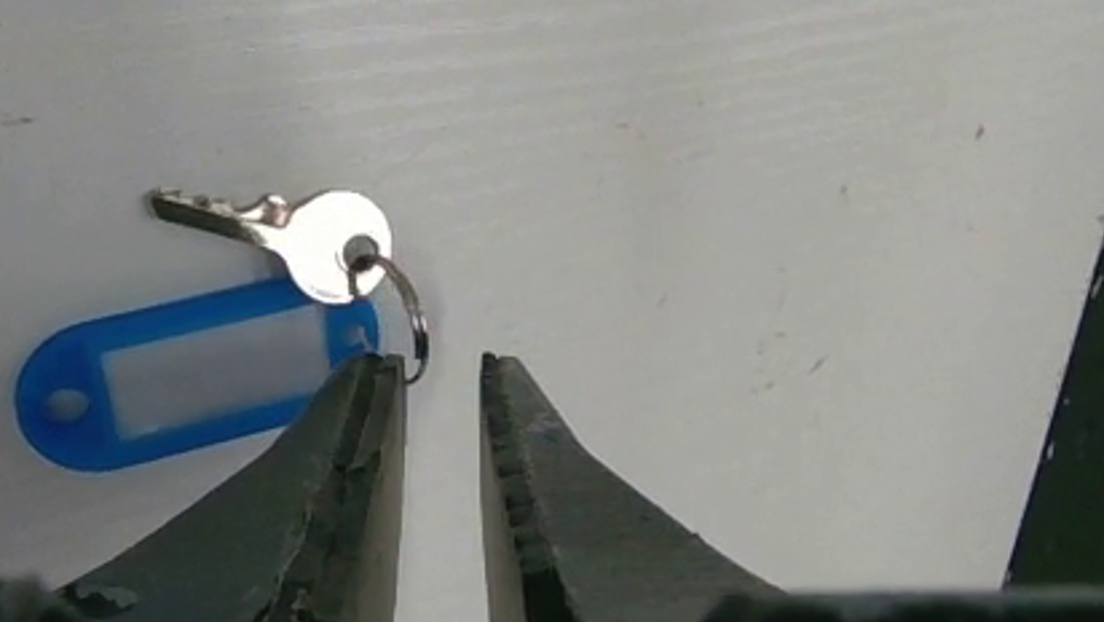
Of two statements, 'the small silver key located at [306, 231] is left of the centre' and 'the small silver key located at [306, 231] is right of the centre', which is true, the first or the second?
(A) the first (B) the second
(A) the first
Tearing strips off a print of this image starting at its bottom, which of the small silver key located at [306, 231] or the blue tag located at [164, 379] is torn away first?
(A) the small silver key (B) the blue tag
(B) the blue tag
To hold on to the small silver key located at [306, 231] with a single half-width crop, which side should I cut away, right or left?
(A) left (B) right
(B) right
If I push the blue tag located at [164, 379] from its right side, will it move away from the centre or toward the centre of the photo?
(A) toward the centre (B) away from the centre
(B) away from the centre
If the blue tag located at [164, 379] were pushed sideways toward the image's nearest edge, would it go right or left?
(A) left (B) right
(A) left
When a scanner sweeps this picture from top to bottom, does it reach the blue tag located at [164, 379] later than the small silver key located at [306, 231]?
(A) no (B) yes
(B) yes
